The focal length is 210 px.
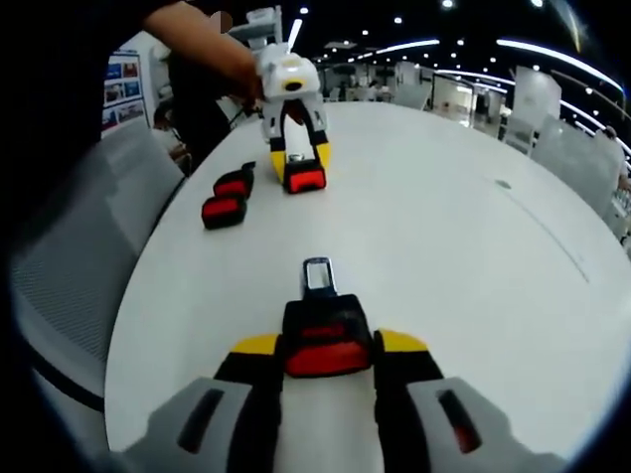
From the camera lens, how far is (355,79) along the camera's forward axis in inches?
188.77

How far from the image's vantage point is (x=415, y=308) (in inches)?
5.31

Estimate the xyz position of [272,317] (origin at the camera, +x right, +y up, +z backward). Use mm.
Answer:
(-31, -58, -142)

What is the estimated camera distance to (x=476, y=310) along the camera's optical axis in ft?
0.400

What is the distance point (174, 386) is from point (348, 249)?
0.611ft

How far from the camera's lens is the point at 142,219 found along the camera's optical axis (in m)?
0.260

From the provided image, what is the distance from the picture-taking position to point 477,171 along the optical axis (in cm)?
32.3

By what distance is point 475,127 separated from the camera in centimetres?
366.9

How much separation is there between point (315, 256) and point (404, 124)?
2.308ft

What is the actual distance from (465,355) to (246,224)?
0.244 meters

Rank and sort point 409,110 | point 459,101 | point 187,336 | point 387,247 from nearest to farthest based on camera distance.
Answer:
point 187,336
point 387,247
point 409,110
point 459,101

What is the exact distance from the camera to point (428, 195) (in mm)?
252

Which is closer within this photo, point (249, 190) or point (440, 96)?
point (249, 190)

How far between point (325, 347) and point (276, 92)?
11.08 inches

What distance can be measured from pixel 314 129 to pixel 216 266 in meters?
0.225

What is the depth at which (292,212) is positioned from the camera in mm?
242

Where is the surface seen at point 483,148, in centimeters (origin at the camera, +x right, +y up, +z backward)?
(54.0, 29.1, -47.3)

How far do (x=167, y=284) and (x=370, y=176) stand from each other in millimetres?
301

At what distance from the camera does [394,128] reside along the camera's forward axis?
578 mm

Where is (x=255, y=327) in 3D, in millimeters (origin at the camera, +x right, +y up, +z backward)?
(-43, -65, -136)

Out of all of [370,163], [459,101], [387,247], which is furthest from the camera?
[459,101]

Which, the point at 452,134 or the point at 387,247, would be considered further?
the point at 452,134
